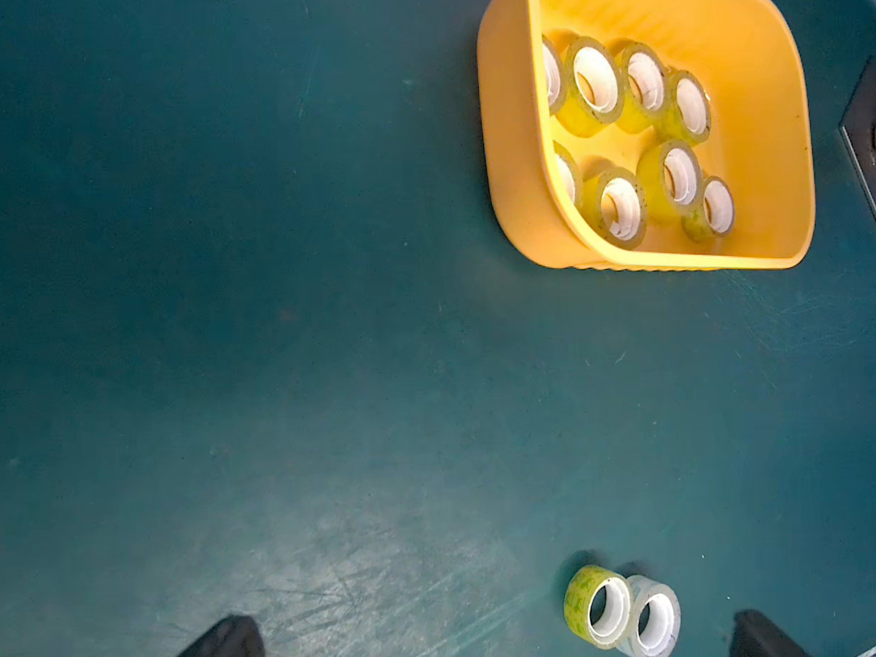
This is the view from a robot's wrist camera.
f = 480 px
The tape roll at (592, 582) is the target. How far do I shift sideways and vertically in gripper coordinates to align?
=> 5cm right, 15cm down
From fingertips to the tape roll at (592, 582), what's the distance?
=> 20cm
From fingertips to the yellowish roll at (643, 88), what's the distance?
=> 32cm
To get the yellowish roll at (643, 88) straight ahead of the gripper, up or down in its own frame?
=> up
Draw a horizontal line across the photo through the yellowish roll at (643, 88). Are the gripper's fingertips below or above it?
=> below
